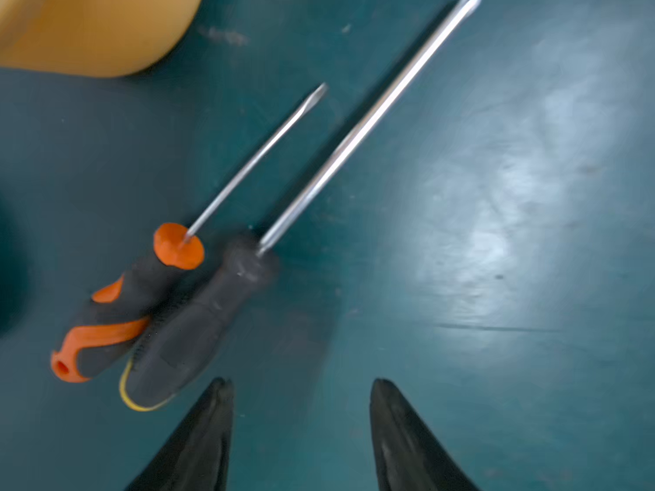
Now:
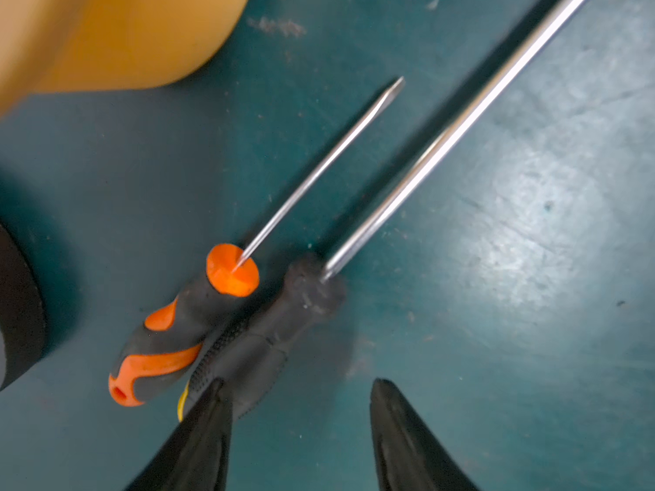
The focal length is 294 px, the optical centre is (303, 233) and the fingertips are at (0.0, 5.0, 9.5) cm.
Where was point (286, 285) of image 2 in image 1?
[224, 257]
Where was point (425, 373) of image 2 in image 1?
[351, 344]
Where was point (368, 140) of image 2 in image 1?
[299, 135]
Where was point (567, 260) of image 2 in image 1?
[457, 240]
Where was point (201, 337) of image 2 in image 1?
[147, 310]
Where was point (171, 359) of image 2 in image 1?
[116, 330]
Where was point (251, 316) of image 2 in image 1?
[194, 290]
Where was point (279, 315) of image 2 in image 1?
[219, 285]
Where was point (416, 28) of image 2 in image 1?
[335, 46]
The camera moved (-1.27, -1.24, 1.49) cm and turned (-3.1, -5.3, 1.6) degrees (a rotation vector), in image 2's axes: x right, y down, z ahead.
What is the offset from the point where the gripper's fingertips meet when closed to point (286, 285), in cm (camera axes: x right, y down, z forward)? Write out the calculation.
Same point in image 1: (224, 257)
Lens distortion: small
With the camera's turn undone = (224, 257) rotated by (3.1, 5.3, -1.6) degrees = (253, 242)
Shift in y = 242 - 285 = -43 px
Pixels from centre = 242 - 233 = 9 px
Depth = (focal length * move down - pixels from centre * move ahead) / shift = (294 * (-1.24) - 9 * 1.49) / (-43) = (-364.56 - 13.41) / (-43) = -377.97 / (-43) = 8.8 cm
Right of the camera = (x - centre x) * depth / focal length = (286 - 303) * 8.8 / 294 = -0.5 cm
Down from the camera = (y - centre y) * depth / focal length = (285 - 233) * 8.8 / 294 = 1.6 cm
From the fingertips = (right, down, depth) - fingertips = (-0.5, 1.6, 8.8) - (0.0, 5.0, 9.5) = (-0.5, -3.4, -0.7) cm
Between the fingers? no
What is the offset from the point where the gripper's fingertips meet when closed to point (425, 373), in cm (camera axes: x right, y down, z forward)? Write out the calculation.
Same point in image 1: (351, 344)
Lens distortion: small
With the camera's turn undone = (351, 344) rotated by (3.1, 5.3, -1.6) degrees = (381, 326)
Shift in y = 326 - 373 = -47 px
Pixels from centre = 326 - 233 = 93 px
Depth = (focal length * move down - pixels from centre * move ahead) / shift = (294 * (-1.24) - 93 * 1.49) / (-47) = (-364.56 - 138.57) / (-47) = -503.13 / (-47) = 10.7 cm
Right of the camera ~ 4.4 cm
Down from the camera ~ 4.8 cm
From the fingertips = (right, down, depth) - fingertips = (4.4, 4.8, 10.7) - (0.0, 5.0, 9.5) = (4.4, -0.2, 1.2) cm
Between the fingers? maybe
